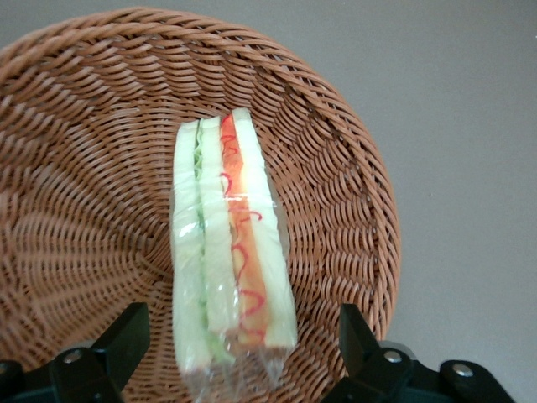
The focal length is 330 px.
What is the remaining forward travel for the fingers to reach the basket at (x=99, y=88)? Looks like 6.6 centimetres.
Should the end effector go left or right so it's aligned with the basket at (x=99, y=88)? Left!
